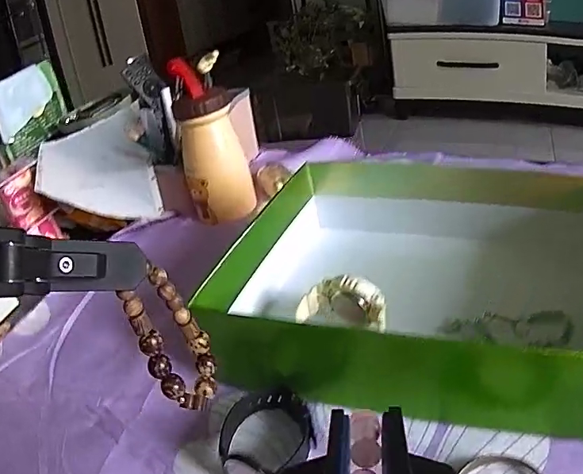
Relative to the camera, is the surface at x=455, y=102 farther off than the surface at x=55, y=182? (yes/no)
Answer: Yes
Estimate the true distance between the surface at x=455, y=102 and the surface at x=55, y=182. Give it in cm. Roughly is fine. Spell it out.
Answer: One hundred seventy centimetres
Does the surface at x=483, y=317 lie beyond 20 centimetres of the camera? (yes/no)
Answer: Yes
